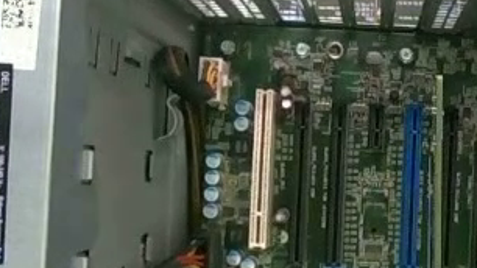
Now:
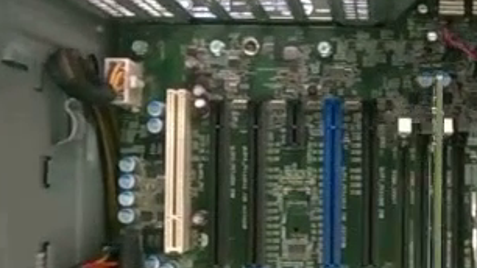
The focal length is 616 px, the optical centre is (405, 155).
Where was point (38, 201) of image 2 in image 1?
[142, 194]
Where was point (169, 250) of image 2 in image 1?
[252, 245]
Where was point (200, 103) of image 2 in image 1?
[286, 104]
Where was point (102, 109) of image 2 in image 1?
[193, 106]
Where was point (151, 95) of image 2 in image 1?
[238, 94]
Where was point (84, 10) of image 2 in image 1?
[184, 9]
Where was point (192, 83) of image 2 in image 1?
[278, 84]
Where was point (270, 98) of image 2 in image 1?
[352, 102]
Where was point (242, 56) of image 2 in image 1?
[326, 60]
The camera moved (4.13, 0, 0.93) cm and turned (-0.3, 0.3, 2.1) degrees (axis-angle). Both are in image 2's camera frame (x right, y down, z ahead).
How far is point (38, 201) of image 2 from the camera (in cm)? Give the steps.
Same point in image 1: (142, 194)
Lens distortion: too large to triangulate
Depth ≈ 26.7 cm
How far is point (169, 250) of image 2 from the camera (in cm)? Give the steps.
Same point in image 1: (252, 245)
Lens distortion: small
With the camera's turn undone = (252, 245) rotated by (0.3, -0.3, -2.1) degrees = (252, 247)
Shift in x = 252 - 169 = 83 px
Pixels from centre = 252 - 405 = -153 px
Depth = (focal length · move right - pixels from centre · move ahead) / shift = (616 · 4.13 - (-153) · 0.93) / 83 = (2544.08 - (-142.29)) / 83 = 2686.37 / 83 = 32.4 cm
